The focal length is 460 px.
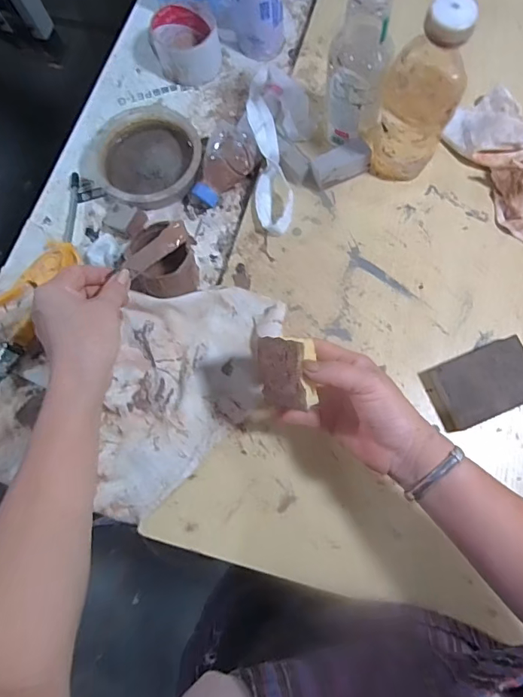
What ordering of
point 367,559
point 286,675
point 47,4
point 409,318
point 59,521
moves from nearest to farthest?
point 286,675, point 59,521, point 367,559, point 409,318, point 47,4

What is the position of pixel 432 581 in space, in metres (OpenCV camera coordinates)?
(0.167, 0.225, 0.439)

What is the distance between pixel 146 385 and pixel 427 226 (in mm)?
371

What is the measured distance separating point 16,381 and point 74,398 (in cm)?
21.5

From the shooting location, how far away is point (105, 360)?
0.386 meters

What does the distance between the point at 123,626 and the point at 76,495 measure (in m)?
1.169

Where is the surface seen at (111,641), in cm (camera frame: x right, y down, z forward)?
(-39.7, 78.8, 130.6)

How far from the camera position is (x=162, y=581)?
132.8cm

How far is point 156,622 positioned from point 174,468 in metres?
1.053

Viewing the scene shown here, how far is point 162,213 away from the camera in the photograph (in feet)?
1.868

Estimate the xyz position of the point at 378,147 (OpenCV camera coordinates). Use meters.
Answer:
(0.135, -0.231, 0.512)

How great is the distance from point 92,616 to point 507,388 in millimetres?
1293

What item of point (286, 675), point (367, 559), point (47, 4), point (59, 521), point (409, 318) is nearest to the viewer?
point (286, 675)

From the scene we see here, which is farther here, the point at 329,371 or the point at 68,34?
the point at 68,34

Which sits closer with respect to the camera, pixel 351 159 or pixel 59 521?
pixel 59 521

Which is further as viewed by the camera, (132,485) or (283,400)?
(132,485)

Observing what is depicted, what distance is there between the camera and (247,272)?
53.1 centimetres

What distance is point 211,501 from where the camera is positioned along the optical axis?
1.577 feet

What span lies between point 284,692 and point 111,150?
0.583 meters

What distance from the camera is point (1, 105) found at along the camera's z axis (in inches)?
66.16

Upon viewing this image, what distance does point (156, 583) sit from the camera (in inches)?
52.31

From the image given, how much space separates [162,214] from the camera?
57.0 cm

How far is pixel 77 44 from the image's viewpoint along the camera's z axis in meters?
1.815
